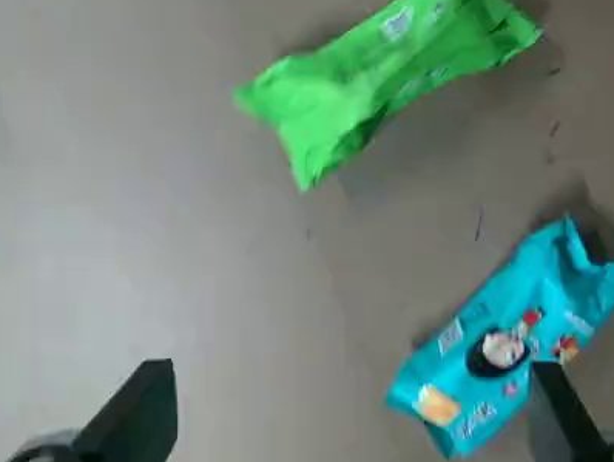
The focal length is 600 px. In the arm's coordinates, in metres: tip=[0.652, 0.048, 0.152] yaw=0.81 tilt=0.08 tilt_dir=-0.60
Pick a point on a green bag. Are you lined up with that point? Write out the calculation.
Green bag: at (451, 27)
Where the gripper would land: (369, 208)
Gap right in the picture ≈ 0.035 m
Gap up in the picture ≈ 0.088 m
Picture right, in the arm's axes = (cos(yaw), sin(yaw)) = (cos(0.81), sin(0.81)) = (0.689, 0.724)
Picture up, in the arm's axes = (-sin(yaw), cos(yaw)) = (-0.724, 0.689)
Move = gap right × picture right + gap up × picture up = 0.035 × (0.689, 0.724) + 0.088 × (-0.724, 0.689) = (-0.040, 0.086) m
New position = tip + move = (0.652, 0.048) + (-0.040, 0.086) = (0.612, 0.134) m
Distance to move = √((-0.040)² + 0.086²) = 0.095 m
Lined up (within 0.02 m)? 0.095 ≥ 0.02, so no
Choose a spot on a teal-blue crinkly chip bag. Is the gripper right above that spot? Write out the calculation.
Teal-blue crinkly chip bag: at (543, 305)
Where the gripper would land: (369, 208)
Gap right in the picture ≈ 0.080 m
Gap up in the picture ≈ -0.038 m
Picture right, in the arm's axes = (cos(yaw), sin(yaw)) = (cos(0.81), sin(0.81)) = (0.689, 0.724)
Picture up, in the arm's axes = (-sin(yaw), cos(yaw)) = (-0.724, 0.689)
Move = gap right × picture right + gap up × picture up = 0.080 × (0.689, 0.724) + (-0.038) × (-0.724, 0.689) = (0.083, 0.032) m
New position = tip + move = (0.652, 0.048) + (0.083, 0.032) = (0.735, 0.080) m
Distance to move = √(0.083² + 0.032²) = 0.089 m
Lined up (within 0.02 m)? 0.089 ≥ 0.02, so no
